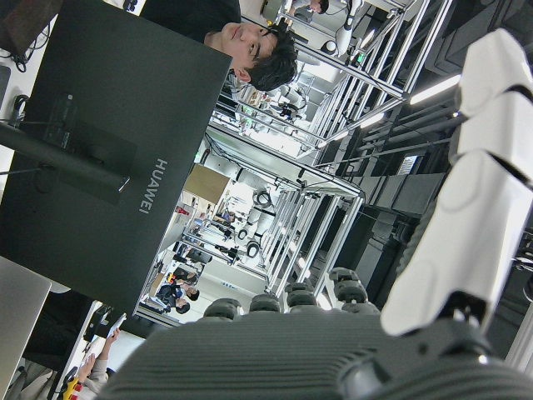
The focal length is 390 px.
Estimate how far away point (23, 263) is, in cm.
76.5
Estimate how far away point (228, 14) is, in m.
1.362
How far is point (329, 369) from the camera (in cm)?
9.2
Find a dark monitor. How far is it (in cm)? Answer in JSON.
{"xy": [143, 83], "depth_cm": 67.9}
